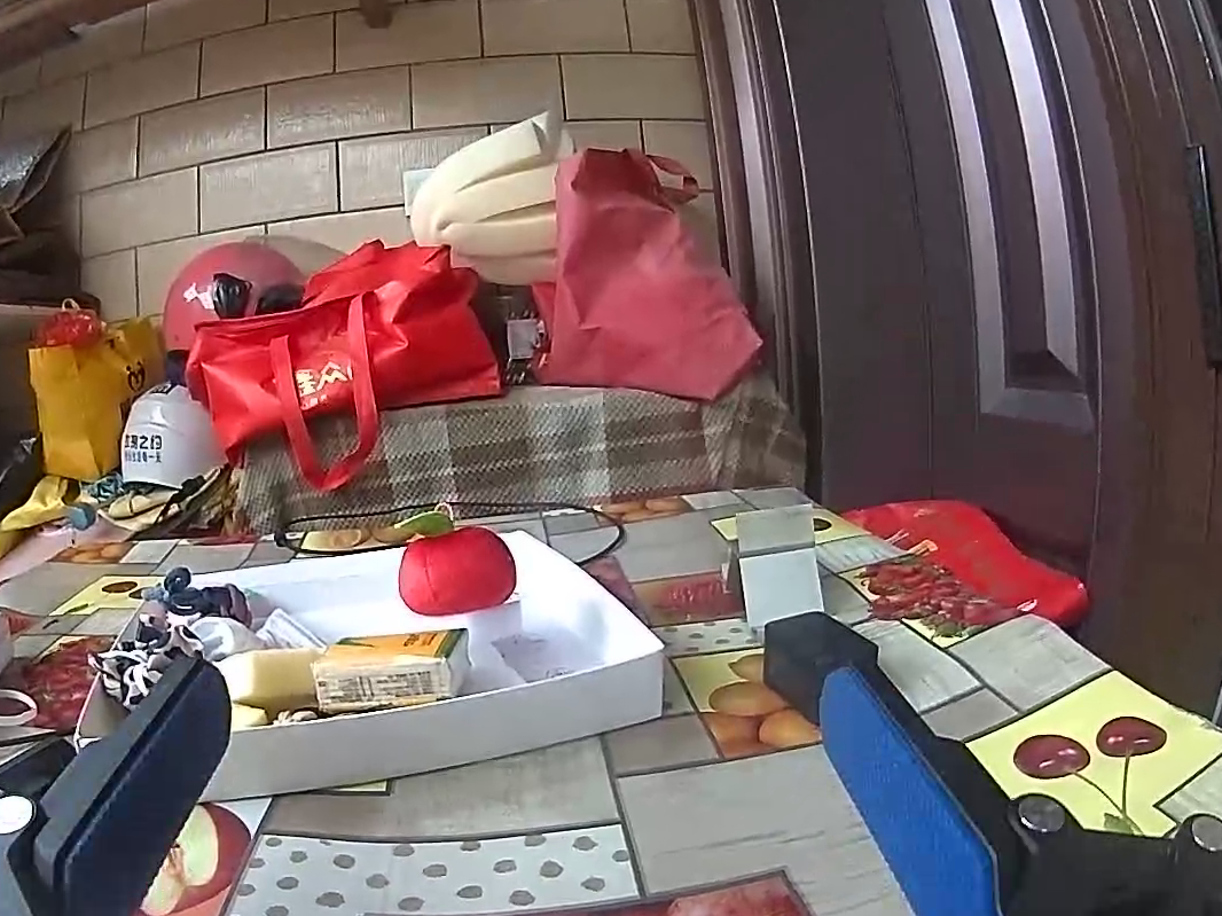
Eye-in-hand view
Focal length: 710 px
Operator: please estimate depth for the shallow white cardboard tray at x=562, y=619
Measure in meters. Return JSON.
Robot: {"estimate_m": 0.482}
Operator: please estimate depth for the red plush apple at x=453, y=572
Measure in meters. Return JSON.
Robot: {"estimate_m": 0.383}
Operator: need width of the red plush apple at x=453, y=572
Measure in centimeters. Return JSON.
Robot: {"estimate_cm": 4.6}
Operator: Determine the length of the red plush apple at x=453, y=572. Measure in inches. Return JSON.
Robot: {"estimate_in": 2.6}
